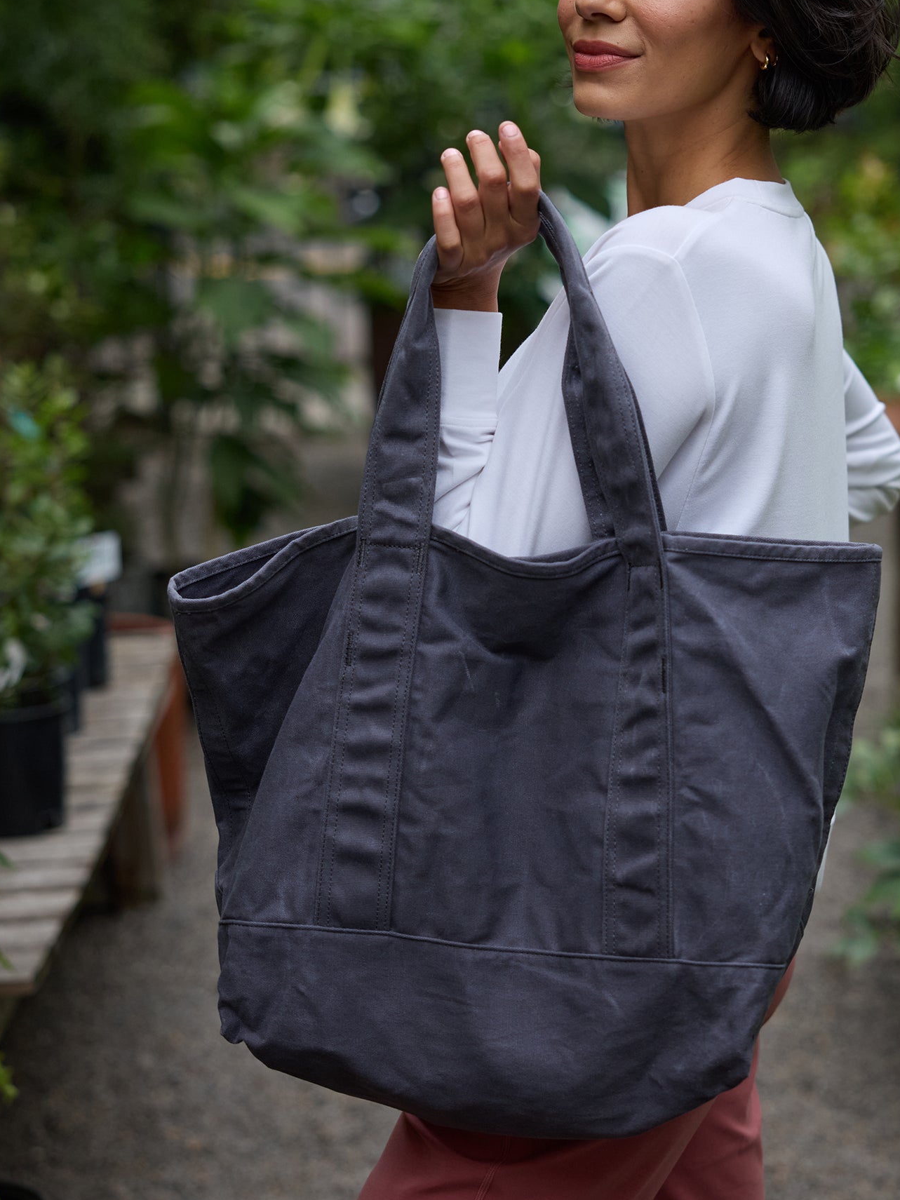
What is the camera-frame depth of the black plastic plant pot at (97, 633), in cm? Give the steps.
Opposite edges: (93, 588), (95, 687)
Physical size parallel to the image plane ≈ 19.0 cm
Size in pixels = √((95 − 93)² + (687 − 588)²) = 99 px
Focal length ≈ 1600 px
Depth = focal length × physical size ÷ size in pixels = 1600 × 19.0 ÷ 99 = 307.1 cm
